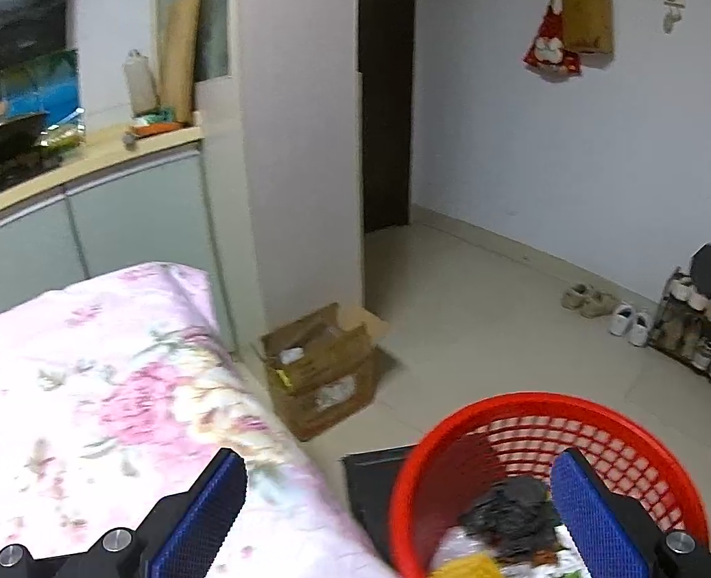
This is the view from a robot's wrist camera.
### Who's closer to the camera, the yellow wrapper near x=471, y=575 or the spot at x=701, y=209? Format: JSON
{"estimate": "yellow wrapper near x=471, y=575"}

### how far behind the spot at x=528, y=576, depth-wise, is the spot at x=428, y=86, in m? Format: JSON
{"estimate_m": 1.85}

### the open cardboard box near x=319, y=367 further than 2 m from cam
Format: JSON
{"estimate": false}

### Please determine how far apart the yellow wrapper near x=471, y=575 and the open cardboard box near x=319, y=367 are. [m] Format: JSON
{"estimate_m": 0.82}

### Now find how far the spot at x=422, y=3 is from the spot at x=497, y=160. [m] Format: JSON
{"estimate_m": 0.98}

